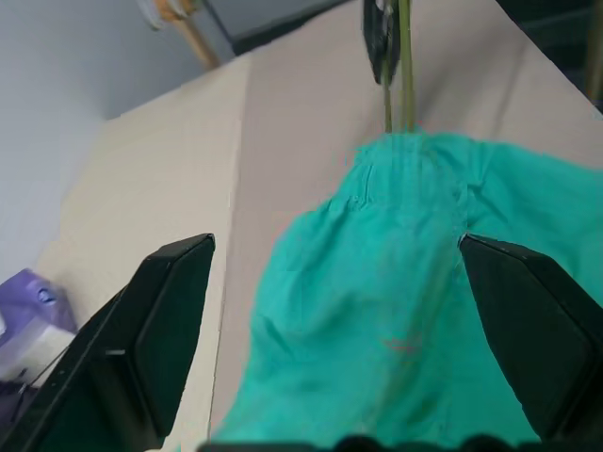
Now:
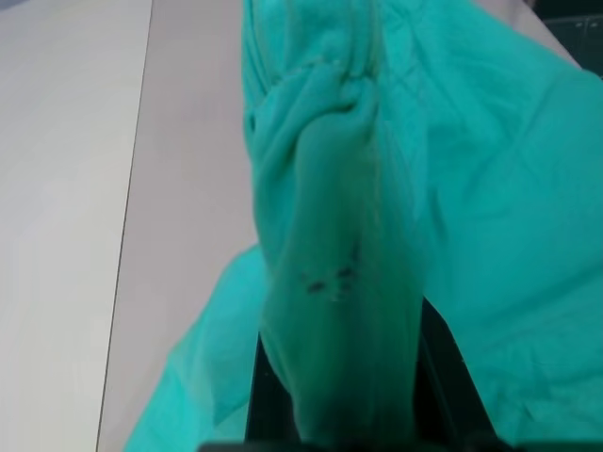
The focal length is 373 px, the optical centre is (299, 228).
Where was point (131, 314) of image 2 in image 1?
[229, 360]
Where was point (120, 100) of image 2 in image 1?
[218, 177]
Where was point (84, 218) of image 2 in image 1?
hidden
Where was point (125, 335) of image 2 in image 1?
[225, 377]
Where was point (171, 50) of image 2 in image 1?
[259, 134]
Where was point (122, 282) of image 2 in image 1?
[222, 333]
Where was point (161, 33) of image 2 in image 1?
[250, 119]
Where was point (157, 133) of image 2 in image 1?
[248, 206]
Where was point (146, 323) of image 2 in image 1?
[242, 368]
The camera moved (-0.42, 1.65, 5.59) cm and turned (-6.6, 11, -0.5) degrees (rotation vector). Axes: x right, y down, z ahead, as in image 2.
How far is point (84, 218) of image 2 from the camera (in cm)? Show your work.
Same point in image 1: hidden, so can't triangulate
Depth ≈ 33.0 cm
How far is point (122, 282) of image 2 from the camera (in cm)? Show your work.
Same point in image 1: (222, 333)
Lens distortion: small
With the camera's turn undone = (222, 333) rotated by (6.6, -11, 0.5) degrees = (146, 292)
Parallax in x = 146 - 122 = 24 px
Pixels from centre = 146 - 299 = -153 px
Depth = (focal length × move right - pixels from centre × move ahead) / parallax = (373 × (-0.42) - (-153) × 5.59) / 24 = (-156.66 - (-855.27)) / 24 = 698.61 / 24 = 29.1 cm
